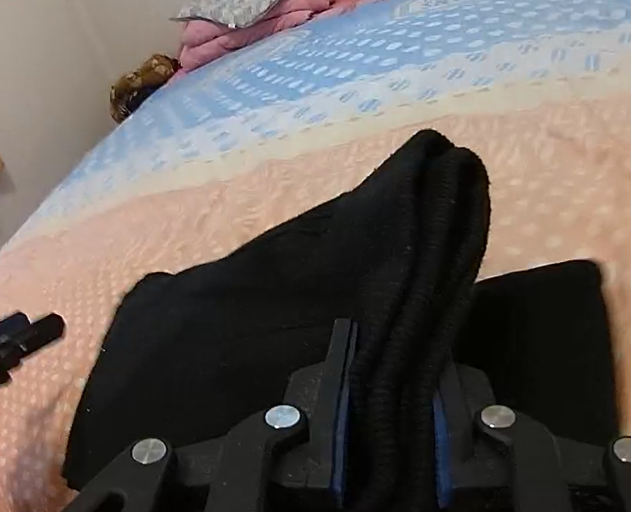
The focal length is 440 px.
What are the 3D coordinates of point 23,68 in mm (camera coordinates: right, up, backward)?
(-1408, 813, -1592)

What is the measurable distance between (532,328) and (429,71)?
46.2 centimetres

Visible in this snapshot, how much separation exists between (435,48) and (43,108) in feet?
6.161

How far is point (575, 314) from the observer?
175mm

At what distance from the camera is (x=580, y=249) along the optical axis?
0.205m

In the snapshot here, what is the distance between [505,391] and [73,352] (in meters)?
0.383

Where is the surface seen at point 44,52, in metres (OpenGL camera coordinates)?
(-1.374, 0.931, -1.692)

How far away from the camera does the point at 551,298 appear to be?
0.186 meters

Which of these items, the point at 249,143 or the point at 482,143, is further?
the point at 249,143

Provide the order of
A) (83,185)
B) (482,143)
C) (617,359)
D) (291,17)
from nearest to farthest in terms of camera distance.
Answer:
1. (617,359)
2. (482,143)
3. (83,185)
4. (291,17)

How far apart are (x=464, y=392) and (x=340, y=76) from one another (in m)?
0.665

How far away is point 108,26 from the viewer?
1926 millimetres

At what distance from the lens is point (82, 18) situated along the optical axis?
1.898m

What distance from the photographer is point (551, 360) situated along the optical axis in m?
0.166

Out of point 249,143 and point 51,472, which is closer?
point 51,472

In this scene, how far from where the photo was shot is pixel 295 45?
1060 millimetres

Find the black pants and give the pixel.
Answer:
(251,340)

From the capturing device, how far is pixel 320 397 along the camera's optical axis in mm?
88
